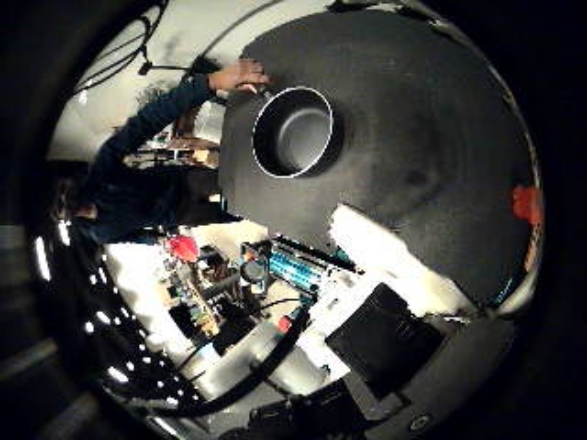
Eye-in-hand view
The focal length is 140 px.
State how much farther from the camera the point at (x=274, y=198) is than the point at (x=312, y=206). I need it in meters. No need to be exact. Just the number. 0.07
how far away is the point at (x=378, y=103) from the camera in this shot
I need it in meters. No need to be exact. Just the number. 0.21
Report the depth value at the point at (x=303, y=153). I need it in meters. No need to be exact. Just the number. 0.32
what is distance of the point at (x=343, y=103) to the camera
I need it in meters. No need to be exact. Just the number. 0.25
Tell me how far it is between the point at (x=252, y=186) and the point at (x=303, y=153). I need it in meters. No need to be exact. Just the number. 0.21
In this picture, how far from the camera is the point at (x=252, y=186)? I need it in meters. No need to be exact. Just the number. 0.45
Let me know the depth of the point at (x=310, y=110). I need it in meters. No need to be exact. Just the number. 0.29
